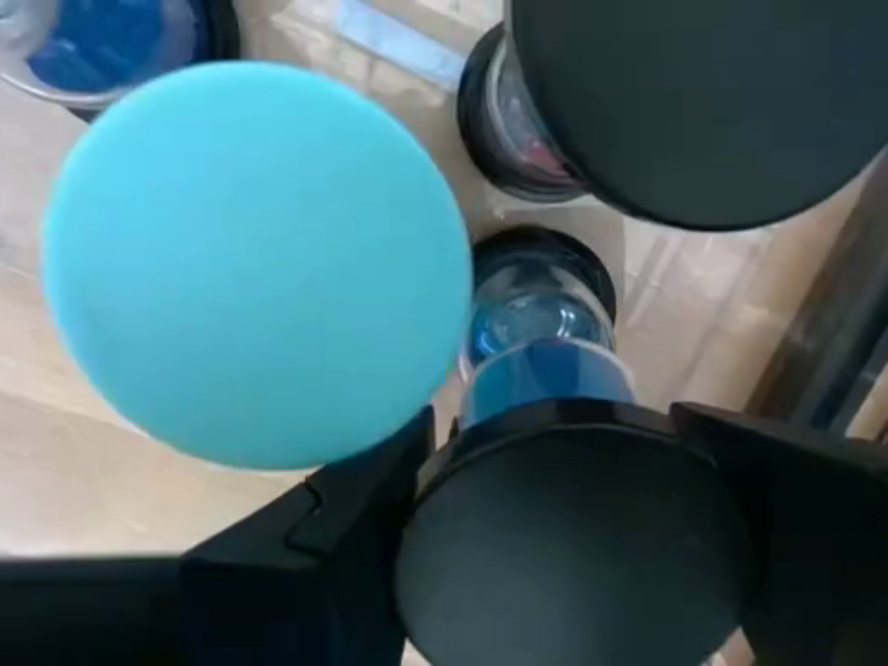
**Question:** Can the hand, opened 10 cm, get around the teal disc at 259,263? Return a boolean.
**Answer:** true

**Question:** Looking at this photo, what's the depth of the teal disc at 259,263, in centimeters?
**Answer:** 6.1

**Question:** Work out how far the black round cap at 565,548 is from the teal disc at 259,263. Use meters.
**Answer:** 0.046

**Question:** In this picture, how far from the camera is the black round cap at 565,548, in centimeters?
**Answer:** 7.0

